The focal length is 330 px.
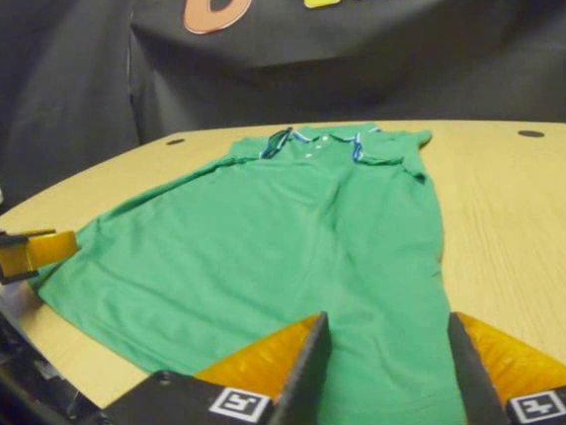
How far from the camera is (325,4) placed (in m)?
0.636

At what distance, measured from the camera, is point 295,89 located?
79.5 centimetres

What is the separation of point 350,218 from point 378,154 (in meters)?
0.187

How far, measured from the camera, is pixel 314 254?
0.244m

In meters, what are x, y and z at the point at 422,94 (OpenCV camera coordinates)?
(0.313, -0.318, 0.643)

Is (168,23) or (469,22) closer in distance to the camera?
(469,22)

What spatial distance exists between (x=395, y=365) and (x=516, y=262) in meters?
0.129

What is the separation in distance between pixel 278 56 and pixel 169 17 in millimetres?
517

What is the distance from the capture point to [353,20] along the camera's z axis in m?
0.621

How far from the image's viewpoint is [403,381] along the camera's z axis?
124mm

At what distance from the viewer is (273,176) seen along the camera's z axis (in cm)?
42.4

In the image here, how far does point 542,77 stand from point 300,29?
2.040 feet

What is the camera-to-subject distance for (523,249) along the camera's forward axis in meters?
0.188

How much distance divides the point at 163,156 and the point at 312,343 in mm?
667

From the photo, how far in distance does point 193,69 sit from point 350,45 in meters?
0.532

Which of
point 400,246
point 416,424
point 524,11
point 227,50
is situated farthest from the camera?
point 227,50

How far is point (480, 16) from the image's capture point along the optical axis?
1.511 feet

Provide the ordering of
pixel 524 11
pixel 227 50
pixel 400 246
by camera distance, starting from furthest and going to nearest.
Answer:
pixel 227 50 > pixel 524 11 > pixel 400 246

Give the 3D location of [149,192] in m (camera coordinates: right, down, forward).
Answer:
(-0.202, -0.028, 0.439)

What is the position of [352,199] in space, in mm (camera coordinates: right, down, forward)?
(71, -15, 319)

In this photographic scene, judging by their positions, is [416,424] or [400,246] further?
[400,246]

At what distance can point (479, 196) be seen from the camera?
10.95 inches

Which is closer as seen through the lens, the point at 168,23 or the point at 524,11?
the point at 524,11
